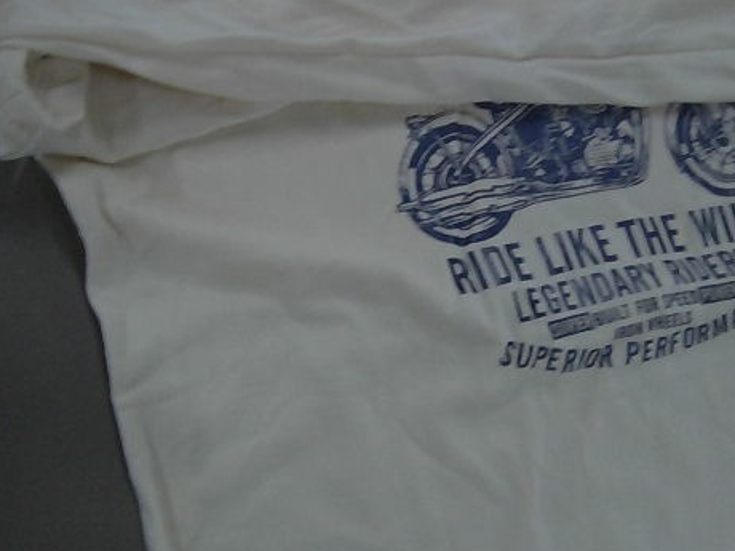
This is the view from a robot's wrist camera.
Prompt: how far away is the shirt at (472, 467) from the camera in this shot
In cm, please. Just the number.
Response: 27.4

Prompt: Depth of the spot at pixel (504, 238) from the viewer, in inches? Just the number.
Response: 11.7

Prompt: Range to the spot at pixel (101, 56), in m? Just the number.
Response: 0.268

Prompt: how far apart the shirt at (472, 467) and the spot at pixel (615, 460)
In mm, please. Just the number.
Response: 66

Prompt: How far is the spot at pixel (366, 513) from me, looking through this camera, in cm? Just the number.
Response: 26.2

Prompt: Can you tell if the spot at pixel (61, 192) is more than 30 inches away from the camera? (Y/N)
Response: N

